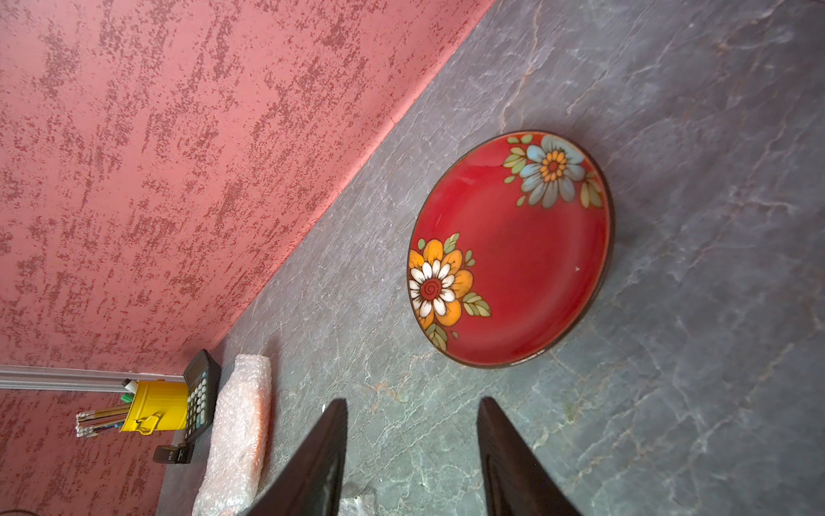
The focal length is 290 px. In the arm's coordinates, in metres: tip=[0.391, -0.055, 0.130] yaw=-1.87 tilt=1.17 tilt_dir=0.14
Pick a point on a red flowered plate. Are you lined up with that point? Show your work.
Red flowered plate: at (511, 244)
Going straight down, the gripper lands at: (552, 424)
Gap right in the picture ≈ 0.004 m
Gap up in the picture ≈ 0.104 m
Picture right, in the arm's axes = (cos(yaw), sin(yaw)) = (cos(-1.87), sin(-1.87)) = (-0.295, -0.956)
Picture up, in the arm's axes = (-sin(yaw), cos(yaw)) = (0.956, -0.295)
Move = gap right × picture right + gap up × picture up = 0.004 × (-0.295, -0.956) + 0.104 × (0.956, -0.295) = (0.098, -0.035) m
Target = tip + move = (0.391, -0.055) + (0.098, -0.035) = (0.489, -0.090) m
Length of the move = √(0.098² + (-0.035)²) = 0.104 m
Lined up (within 0.02 m)? 0.104 ≥ 0.02, so no
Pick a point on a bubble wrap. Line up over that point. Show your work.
Bubble wrap: at (227, 491)
Going straight down, the gripper lands at: (552, 424)
Gap right in the picture ≈ -0.378 m
Gap up in the picture ≈ -0.063 m
Picture right, in the arm's axes = (cos(yaw), sin(yaw)) = (cos(-1.87), sin(-1.87)) = (-0.295, -0.956)
Picture up, in the arm's axes = (-sin(yaw), cos(yaw)) = (0.956, -0.295)
Move = gap right × picture right + gap up × picture up = -0.378 × (-0.295, -0.956) + (-0.063) × (0.956, -0.295) = (0.051, 0.380) m
Target = tip + move = (0.391, -0.055) + (0.051, 0.380) = (0.442, 0.325) m
Length of the move = √(0.051² + 0.380²) = 0.383 m
Lined up before moving (within 0.02 m)? 0.383 ≥ 0.02, so no
